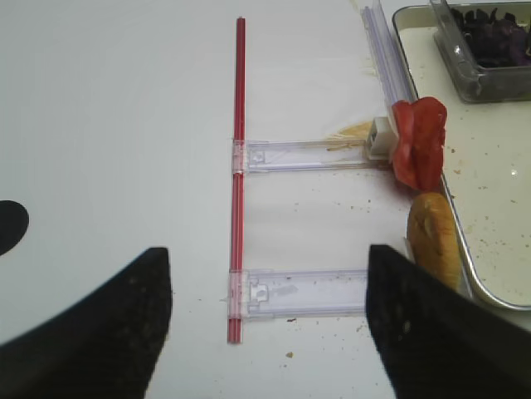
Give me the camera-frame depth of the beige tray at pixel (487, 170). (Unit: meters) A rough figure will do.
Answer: 0.39 meters
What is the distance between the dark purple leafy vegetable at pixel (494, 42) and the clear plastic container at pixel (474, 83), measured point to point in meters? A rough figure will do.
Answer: 0.07 meters
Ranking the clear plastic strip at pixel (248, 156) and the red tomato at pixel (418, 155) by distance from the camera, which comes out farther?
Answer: The clear plastic strip
